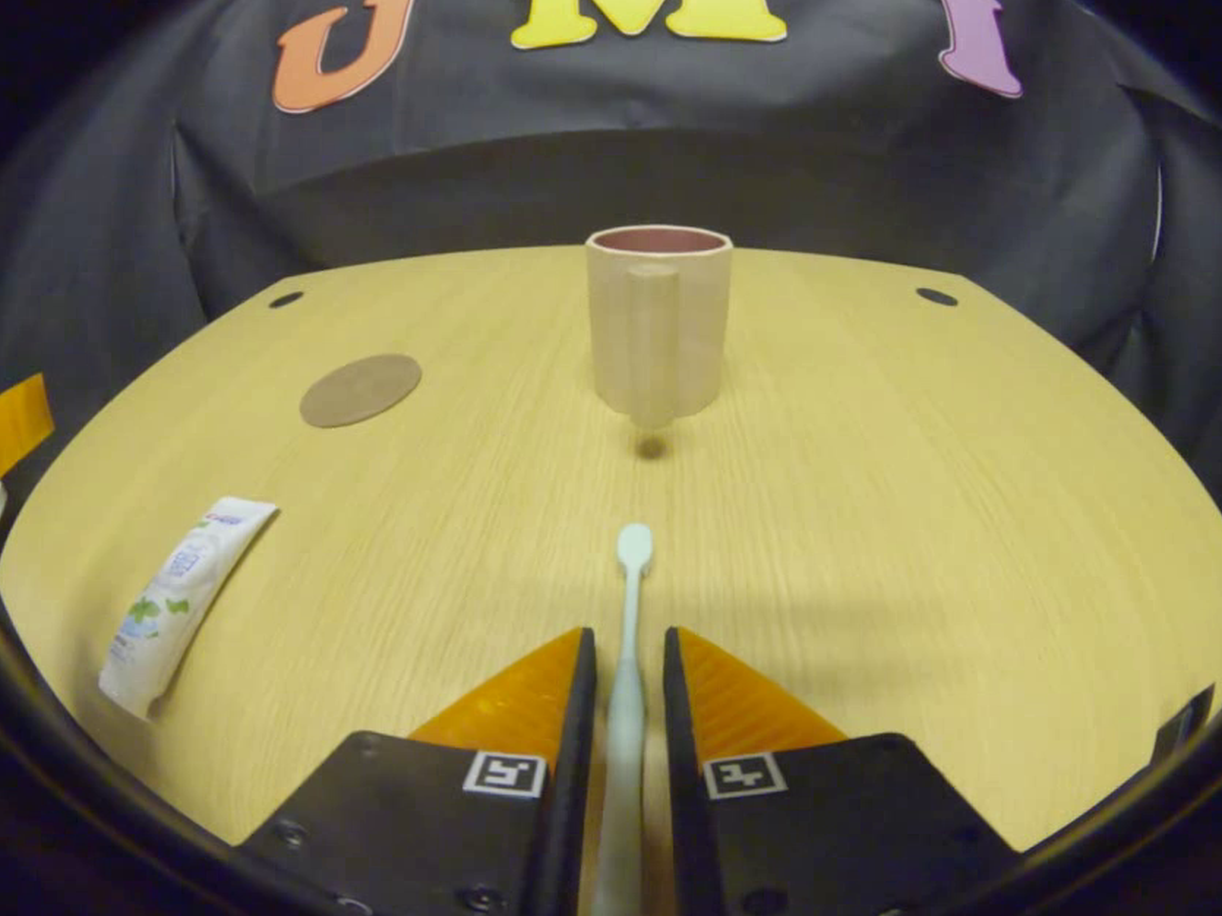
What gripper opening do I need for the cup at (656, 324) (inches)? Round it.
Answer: 3 in, roughly.
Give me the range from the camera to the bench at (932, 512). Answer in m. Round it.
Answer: It's 0.19 m away.
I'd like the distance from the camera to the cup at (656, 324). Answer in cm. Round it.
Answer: 18 cm or so.
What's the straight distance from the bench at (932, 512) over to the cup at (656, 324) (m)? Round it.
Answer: Somewhere around 0.16 m.
